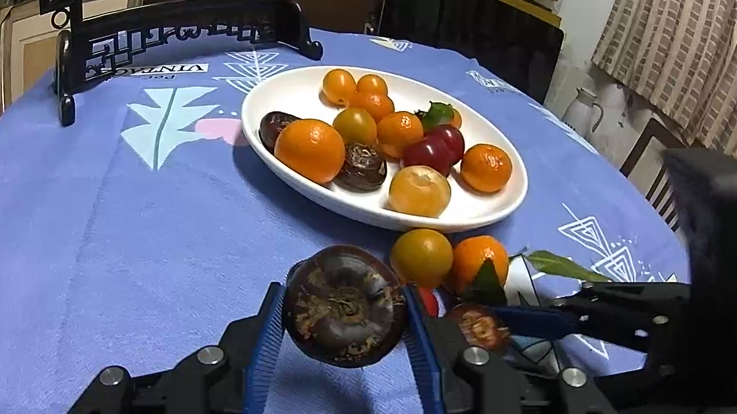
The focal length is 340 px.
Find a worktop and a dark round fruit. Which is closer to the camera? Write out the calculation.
Worktop: at (100, 231), depth ≈ 17.9 cm
Dark round fruit: at (344, 306), depth ≈ 10.5 cm
Depths: 10.5 < 17.9
Closer: dark round fruit
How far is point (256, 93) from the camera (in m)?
0.283
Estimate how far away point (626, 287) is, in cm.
13.7
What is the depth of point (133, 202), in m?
0.203
